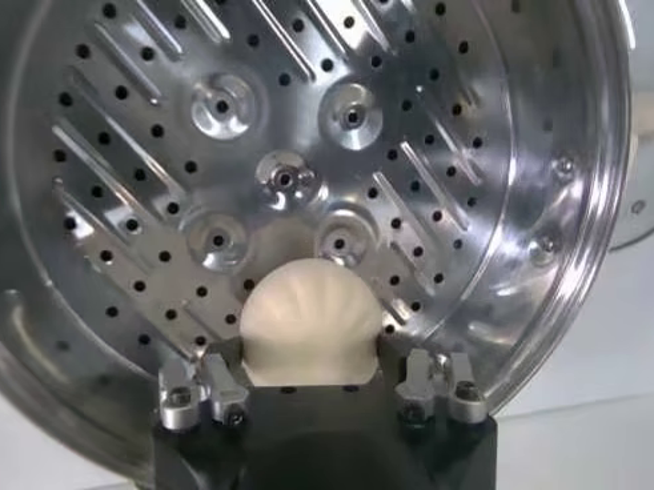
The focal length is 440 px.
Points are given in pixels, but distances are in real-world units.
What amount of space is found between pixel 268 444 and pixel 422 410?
0.05 m

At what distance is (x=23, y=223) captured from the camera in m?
0.21

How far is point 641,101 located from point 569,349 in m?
0.29

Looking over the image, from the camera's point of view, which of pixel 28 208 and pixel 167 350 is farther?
pixel 167 350

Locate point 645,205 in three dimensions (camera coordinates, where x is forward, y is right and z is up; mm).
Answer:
(486, 338, 42)

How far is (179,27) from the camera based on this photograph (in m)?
0.21

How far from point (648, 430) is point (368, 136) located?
630 mm

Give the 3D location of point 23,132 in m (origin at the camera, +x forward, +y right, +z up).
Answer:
(0.200, -0.145, 0.054)

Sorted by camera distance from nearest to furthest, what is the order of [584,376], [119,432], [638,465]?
[119,432] < [584,376] < [638,465]

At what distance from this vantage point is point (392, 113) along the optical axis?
0.25m

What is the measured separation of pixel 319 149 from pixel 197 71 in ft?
0.25

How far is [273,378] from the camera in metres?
0.23

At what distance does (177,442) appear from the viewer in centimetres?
13.5

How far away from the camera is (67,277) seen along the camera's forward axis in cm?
22.6

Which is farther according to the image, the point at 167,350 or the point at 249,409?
the point at 167,350

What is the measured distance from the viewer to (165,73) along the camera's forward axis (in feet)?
0.72

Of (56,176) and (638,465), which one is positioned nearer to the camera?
(56,176)

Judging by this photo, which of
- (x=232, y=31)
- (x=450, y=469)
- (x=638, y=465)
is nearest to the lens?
(x=450, y=469)

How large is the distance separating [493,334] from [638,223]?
1.123 feet

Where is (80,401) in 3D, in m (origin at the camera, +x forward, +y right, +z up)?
(0.191, -0.113, -0.072)

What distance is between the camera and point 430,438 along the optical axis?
5.69 inches

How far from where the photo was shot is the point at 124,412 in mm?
206

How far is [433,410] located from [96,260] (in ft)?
0.62
